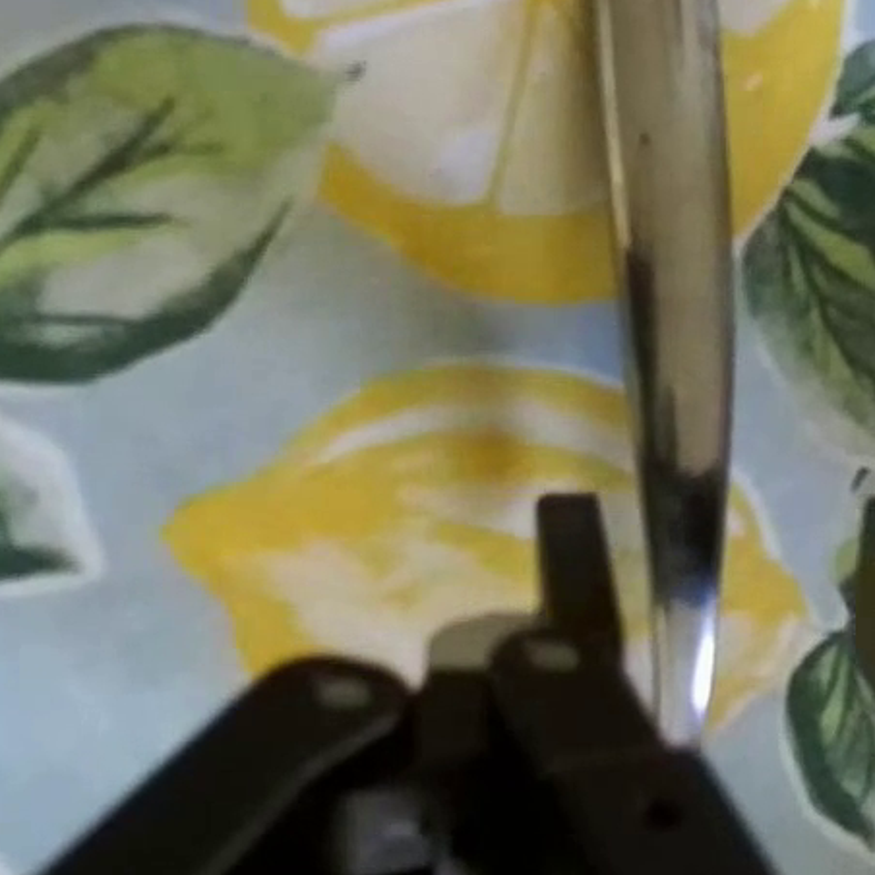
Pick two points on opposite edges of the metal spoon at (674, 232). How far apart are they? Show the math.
Real size: about 1.4 cm
Endpoints: (614, 234), (730, 231)
Apparent size = sqrt((730 - 614)^2 + (234 - 231)^2) = 116 px
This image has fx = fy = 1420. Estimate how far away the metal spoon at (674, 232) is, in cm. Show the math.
Depth = focal length * real size / apparent size = 1420 * 1.4 / 116 = 17.1 cm
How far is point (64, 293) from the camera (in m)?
0.156
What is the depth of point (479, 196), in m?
0.170
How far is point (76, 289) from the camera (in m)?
0.157
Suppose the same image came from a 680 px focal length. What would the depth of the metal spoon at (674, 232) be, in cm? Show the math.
Depth = focal length * real size / apparent size = 680 * 1.4 / 116 = 8.2 cm
